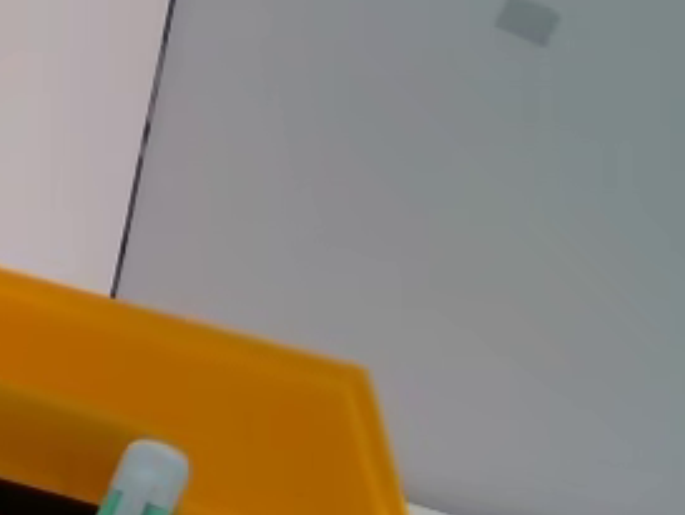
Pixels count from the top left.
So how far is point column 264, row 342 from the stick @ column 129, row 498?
0.185 meters
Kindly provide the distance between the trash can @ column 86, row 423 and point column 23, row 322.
0.170 meters
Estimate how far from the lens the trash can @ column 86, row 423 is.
0.410 meters
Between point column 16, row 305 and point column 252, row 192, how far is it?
0.288 meters
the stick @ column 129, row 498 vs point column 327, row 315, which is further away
point column 327, row 315
